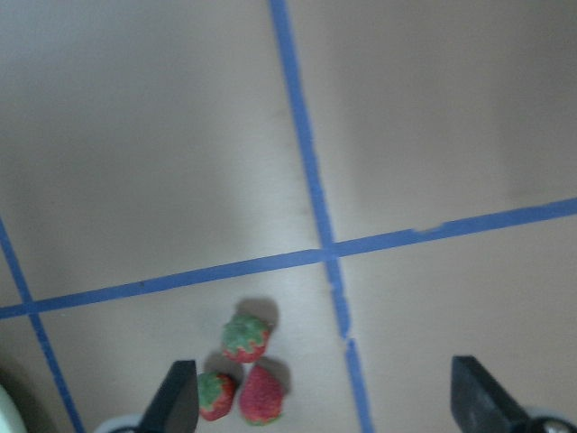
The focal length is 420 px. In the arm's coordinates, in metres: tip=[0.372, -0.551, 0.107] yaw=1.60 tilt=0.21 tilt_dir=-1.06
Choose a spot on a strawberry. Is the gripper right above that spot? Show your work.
Strawberry: at (261, 394)
Spot straight below the gripper: (343, 270)
Offset right in the picture ≈ -0.053 m
Offset up in the picture ≈ -0.082 m
Picture right, in the arm's axes = (cos(yaw), sin(yaw)) = (cos(1.60), sin(1.60)) = (-0.029, 1.000)
Picture up, in the arm's axes = (-sin(yaw), cos(yaw)) = (-1.000, -0.029)
Move = offset right · picture right + offset up · picture up = -0.053 · (-0.029, 1.000) + (-0.082) · (-1.000, -0.029) = (0.084, -0.051) m
Goal = tip + move = (0.372, -0.551) + (0.084, -0.051) = (0.456, -0.602) m
Length of the move = √(0.084² + (-0.051)²) = 0.098 m
Lined up (within 0.02 m)? 0.098 ≥ 0.02, so no
